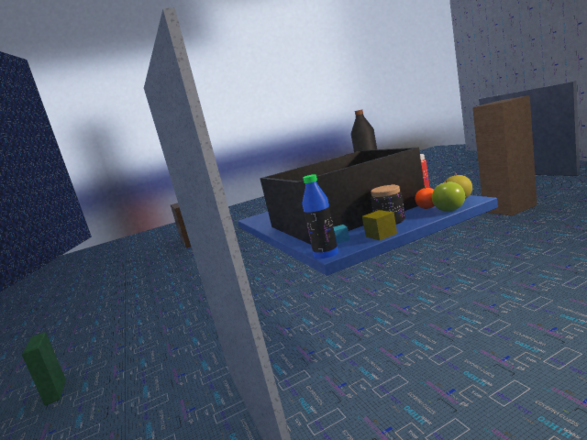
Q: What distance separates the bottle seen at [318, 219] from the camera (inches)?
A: Roughly 33.8 in.
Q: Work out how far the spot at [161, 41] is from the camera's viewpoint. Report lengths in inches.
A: About 29.1 in from the camera.
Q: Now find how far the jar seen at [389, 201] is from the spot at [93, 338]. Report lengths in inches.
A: ~78.1 in
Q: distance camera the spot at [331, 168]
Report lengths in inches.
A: The camera is 52.1 in from the spot at [331, 168].
